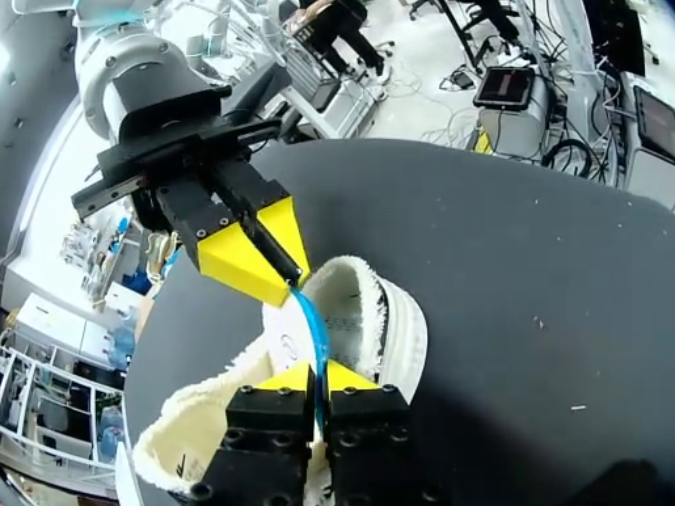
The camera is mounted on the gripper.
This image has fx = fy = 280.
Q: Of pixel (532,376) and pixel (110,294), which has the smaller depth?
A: pixel (532,376)
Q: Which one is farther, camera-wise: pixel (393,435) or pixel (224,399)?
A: pixel (224,399)
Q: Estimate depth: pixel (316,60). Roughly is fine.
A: around 166 cm
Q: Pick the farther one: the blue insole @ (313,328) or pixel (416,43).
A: pixel (416,43)
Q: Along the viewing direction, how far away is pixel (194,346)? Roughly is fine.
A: around 31 cm
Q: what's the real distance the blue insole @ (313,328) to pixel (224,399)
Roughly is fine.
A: around 6 cm
